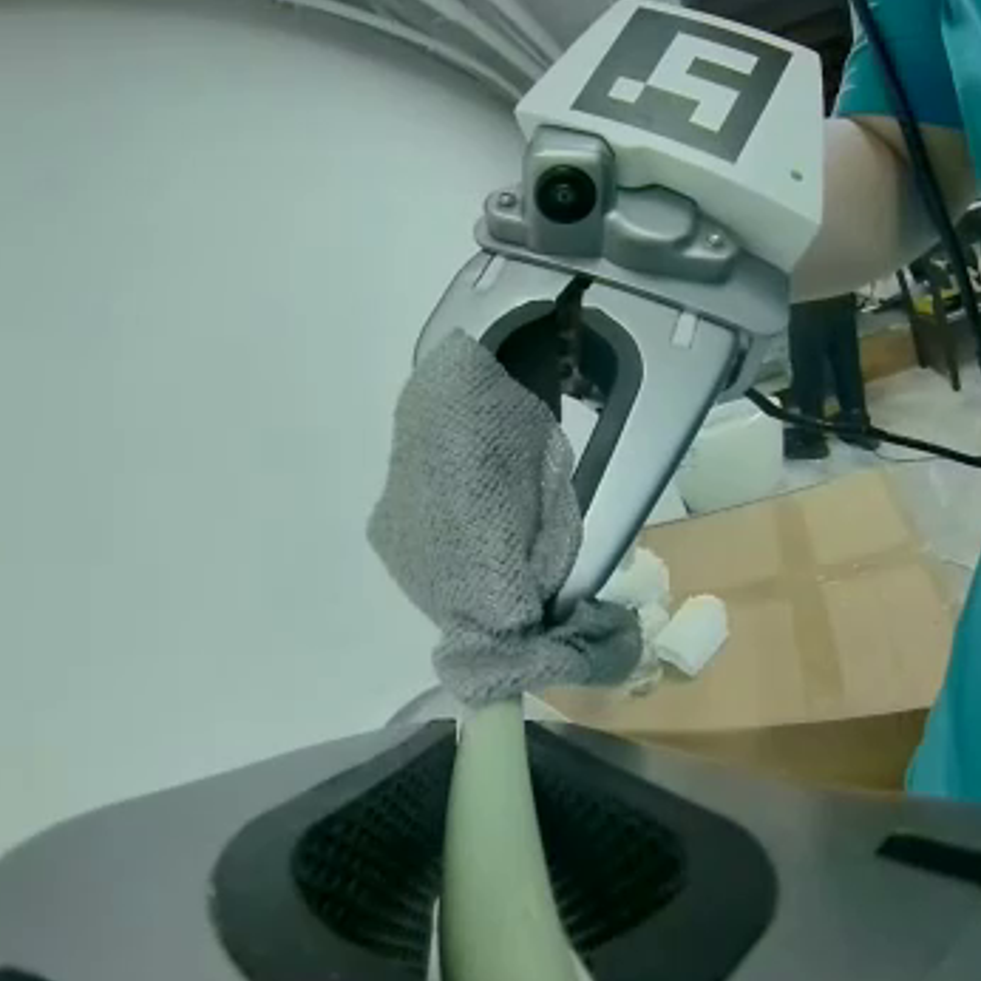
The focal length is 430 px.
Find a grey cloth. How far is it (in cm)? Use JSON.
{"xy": [480, 520], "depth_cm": 10.3}
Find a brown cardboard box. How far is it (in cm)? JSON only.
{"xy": [820, 687], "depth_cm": 46.6}
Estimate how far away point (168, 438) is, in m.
0.503
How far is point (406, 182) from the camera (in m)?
1.026
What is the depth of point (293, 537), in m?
0.610
